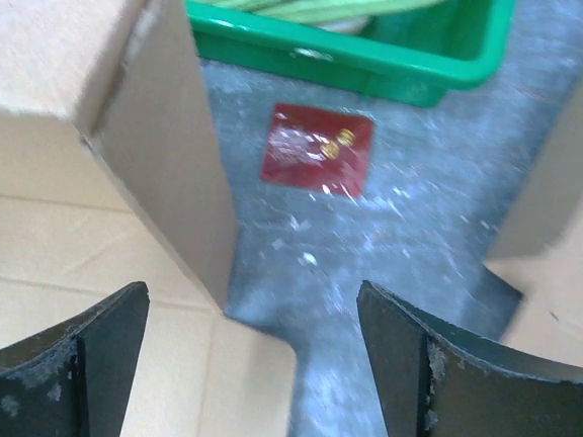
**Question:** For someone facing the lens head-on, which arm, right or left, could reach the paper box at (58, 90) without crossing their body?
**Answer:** Right

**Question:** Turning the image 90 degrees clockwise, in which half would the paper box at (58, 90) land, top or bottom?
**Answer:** Top

